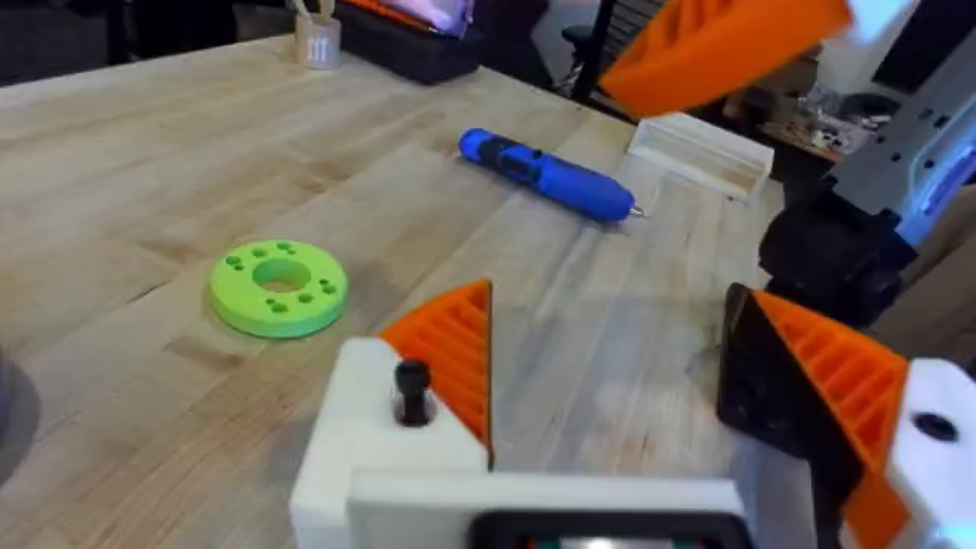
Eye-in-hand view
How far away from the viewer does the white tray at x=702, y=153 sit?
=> Roughly 78.2 centimeters.
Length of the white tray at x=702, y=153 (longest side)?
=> Roughly 18.6 centimeters.
